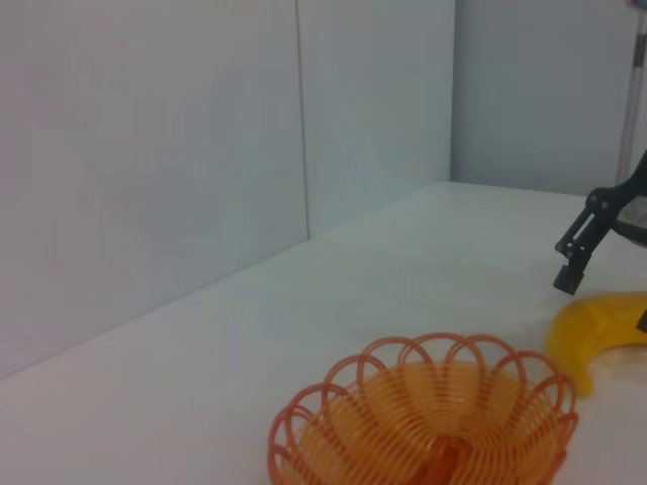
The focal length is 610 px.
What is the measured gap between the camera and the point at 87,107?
455mm

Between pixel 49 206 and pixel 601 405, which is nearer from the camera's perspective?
pixel 601 405

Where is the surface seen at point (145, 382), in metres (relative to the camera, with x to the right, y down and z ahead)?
(-0.119, 0.096, 0.432)

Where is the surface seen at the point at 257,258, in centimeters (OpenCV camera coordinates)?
(-6.2, 1.3, 63.9)

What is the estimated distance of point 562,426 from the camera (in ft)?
0.985

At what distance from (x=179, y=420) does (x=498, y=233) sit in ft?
1.454

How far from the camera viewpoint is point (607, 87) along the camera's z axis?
0.806 m

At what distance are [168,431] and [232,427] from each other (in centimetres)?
3.9

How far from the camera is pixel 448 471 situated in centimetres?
31.7

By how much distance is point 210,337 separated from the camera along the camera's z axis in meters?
0.490

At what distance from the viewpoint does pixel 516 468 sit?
30.9cm

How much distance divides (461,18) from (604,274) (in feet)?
1.560

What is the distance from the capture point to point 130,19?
470 mm

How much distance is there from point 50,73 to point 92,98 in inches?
1.41

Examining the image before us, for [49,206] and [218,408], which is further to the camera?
[49,206]

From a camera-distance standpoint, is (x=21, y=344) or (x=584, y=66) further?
(x=584, y=66)

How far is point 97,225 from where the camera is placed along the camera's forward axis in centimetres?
48.1

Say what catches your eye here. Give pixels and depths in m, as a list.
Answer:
- banana (598, 329): 0.430 m
- basket (424, 423): 0.347 m
